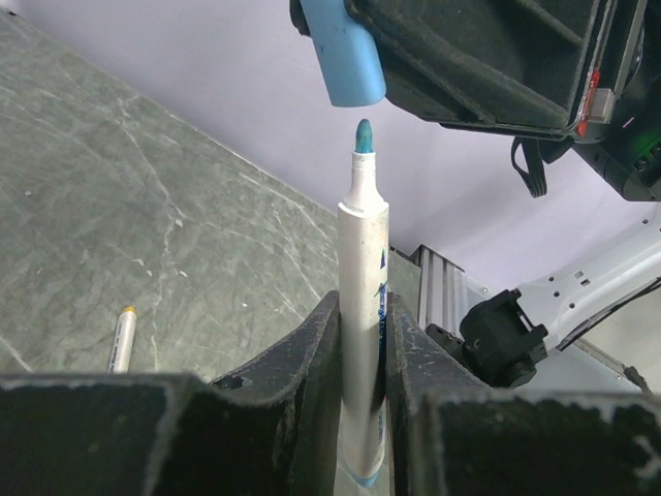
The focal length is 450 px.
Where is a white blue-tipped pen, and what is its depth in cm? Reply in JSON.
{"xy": [364, 209], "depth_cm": 10.3}
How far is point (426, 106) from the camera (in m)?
0.142
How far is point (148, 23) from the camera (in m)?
0.627
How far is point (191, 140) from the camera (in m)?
0.615
